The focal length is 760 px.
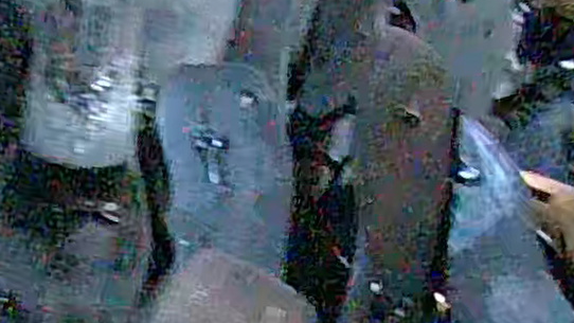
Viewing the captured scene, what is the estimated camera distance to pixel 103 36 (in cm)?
54.8

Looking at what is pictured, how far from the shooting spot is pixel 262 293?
0.488m

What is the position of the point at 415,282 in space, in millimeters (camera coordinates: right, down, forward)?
(90, 84, 524)

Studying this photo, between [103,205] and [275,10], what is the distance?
219 mm

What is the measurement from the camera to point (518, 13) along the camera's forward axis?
2.255ft

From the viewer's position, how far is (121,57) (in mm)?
539

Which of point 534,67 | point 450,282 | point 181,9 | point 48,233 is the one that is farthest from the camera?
point 534,67

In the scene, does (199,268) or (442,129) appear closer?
(199,268)

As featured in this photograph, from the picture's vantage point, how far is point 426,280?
526 millimetres

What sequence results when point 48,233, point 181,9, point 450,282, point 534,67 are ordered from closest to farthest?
point 48,233 → point 450,282 → point 181,9 → point 534,67

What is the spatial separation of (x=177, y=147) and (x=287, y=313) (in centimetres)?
13.3

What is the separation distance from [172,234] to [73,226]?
6.2cm

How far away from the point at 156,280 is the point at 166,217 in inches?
1.62

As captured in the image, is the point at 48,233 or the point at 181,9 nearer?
the point at 48,233

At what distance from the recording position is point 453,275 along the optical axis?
530mm

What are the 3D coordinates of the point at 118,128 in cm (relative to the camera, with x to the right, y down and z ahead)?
(-11.2, -2.2, 50.8)

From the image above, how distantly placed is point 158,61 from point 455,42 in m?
0.248

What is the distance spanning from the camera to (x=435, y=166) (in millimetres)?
553

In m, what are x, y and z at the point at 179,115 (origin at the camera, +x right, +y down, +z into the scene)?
(-0.073, -0.031, 0.519)

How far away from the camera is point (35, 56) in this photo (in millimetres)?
519

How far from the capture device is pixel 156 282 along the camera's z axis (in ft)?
1.586

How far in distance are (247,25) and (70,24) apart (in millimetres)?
132
